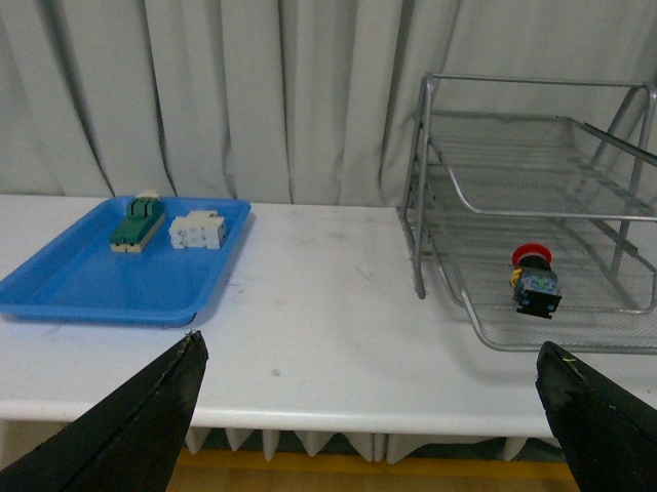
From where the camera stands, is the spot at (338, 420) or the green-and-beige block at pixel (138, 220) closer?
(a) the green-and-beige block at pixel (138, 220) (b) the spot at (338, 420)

b

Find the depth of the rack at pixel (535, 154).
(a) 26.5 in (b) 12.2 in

a

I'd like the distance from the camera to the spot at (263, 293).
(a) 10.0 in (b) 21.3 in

b

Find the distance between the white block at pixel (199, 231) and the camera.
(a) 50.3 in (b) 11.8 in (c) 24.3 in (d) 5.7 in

c

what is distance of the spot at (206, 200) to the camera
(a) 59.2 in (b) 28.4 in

b

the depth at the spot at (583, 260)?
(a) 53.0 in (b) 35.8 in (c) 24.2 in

c

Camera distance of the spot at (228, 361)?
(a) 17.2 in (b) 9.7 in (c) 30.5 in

a

